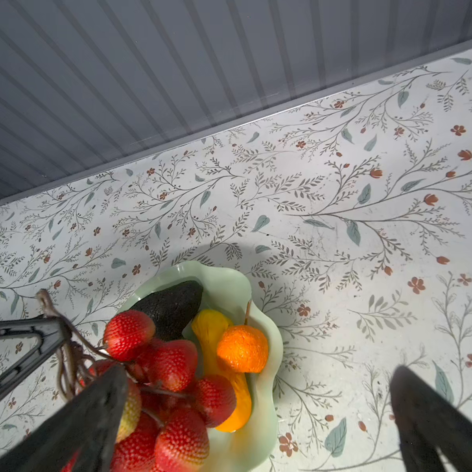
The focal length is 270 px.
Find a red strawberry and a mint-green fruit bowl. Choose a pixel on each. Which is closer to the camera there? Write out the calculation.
Red strawberry: at (182, 445), depth ~ 18.1 cm
Mint-green fruit bowl: at (240, 449), depth ~ 25.3 cm
Compare the depths: 18.1 < 25.3
Closer: red strawberry
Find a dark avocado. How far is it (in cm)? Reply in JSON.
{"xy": [172, 305], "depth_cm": 29.2}
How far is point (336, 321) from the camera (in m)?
0.301
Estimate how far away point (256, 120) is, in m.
0.490
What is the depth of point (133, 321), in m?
0.210
